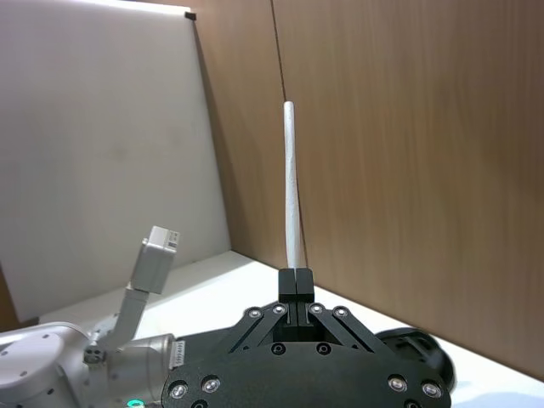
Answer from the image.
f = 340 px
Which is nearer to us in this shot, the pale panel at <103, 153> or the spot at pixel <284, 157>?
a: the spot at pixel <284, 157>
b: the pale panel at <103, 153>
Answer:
a
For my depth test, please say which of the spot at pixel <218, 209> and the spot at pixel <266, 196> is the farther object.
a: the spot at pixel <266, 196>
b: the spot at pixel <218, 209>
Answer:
b
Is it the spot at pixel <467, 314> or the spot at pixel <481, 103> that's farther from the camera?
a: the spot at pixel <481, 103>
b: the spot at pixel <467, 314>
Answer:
b
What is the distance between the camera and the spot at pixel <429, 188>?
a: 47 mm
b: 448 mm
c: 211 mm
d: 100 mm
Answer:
b
